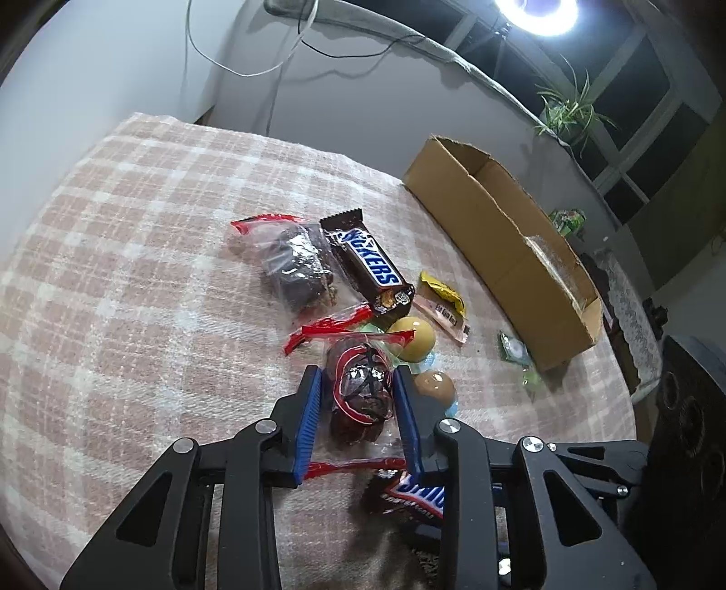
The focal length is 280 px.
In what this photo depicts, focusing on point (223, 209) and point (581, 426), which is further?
point (581, 426)

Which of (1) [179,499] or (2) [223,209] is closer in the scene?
(1) [179,499]

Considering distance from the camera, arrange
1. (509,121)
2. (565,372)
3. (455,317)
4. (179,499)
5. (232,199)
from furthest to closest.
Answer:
(509,121) → (565,372) → (455,317) → (232,199) → (179,499)

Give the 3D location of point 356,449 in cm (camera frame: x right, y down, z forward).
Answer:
(-0.1, 6.4, 10.9)

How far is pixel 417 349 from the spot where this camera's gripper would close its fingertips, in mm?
40

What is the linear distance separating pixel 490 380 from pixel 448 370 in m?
0.042

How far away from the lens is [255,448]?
6.7cm

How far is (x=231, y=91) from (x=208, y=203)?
545mm

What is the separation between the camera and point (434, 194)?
9.94 inches

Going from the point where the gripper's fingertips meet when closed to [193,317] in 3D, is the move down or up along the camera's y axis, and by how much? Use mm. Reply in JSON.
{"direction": "up", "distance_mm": 27}

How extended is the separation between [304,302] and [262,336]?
0.028m

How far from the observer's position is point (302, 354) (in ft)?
0.441

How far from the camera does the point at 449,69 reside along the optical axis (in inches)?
17.48

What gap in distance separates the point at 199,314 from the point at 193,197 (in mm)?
89

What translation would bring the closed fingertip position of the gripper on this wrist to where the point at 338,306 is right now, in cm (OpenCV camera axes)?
(-1.1, -3.2, 2.7)

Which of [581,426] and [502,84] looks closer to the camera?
[581,426]

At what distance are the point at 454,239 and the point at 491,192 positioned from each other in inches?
6.64

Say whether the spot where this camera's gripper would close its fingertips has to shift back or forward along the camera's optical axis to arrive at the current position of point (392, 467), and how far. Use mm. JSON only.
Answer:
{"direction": "back", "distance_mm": 29}

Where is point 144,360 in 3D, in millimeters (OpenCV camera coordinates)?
(-95, 26, 96)

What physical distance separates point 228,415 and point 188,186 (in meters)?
0.152

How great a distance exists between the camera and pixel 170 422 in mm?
89

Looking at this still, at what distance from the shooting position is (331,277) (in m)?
0.140

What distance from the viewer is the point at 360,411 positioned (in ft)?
0.320

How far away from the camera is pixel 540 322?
0.677 feet

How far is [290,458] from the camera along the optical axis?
68 millimetres

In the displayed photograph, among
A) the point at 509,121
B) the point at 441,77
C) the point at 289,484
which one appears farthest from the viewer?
the point at 509,121

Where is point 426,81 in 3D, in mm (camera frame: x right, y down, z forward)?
(155, -500, 474)
